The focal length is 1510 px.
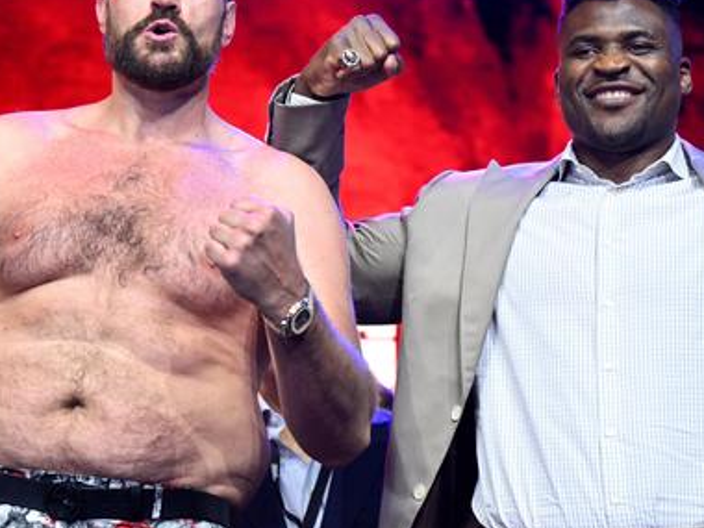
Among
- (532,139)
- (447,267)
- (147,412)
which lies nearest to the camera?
(147,412)

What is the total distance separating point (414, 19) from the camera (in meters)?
5.39

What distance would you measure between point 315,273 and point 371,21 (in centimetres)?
46

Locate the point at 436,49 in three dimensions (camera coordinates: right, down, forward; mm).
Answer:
(303, -774, 5449)

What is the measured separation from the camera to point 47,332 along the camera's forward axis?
214 cm

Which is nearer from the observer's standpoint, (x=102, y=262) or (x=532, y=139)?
(x=102, y=262)

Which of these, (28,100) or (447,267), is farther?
(28,100)

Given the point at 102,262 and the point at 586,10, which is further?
the point at 586,10

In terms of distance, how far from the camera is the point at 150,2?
2.45 meters

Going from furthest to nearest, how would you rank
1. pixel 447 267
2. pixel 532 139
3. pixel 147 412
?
1. pixel 532 139
2. pixel 447 267
3. pixel 147 412

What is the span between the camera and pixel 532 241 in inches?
99.0

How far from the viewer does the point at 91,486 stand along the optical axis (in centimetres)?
206

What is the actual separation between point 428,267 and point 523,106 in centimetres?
304

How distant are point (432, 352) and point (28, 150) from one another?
0.72 m

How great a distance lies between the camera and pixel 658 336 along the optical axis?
2.38 meters

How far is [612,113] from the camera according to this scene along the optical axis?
2.60 m

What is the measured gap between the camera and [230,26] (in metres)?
2.60

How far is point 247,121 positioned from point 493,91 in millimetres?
901

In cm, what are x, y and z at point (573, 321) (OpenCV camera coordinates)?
(35, 9, 241)

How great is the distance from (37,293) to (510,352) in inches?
29.9

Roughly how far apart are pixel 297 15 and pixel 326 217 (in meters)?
3.26

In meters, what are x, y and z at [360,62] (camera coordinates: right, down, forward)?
(0.01, -0.33, 2.45)

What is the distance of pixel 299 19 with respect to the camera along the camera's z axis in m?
5.51
